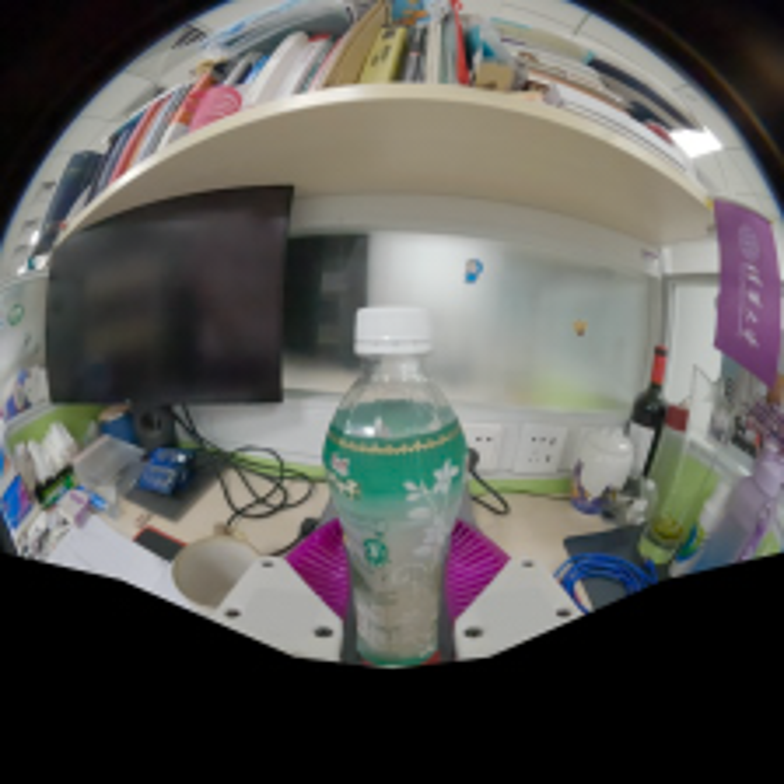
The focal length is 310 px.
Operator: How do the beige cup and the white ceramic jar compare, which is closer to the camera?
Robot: The beige cup
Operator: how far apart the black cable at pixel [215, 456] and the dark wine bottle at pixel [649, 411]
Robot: 0.746 m
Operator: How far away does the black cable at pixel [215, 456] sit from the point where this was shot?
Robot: 0.473 m
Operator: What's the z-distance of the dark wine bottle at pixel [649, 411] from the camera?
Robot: 0.360 m
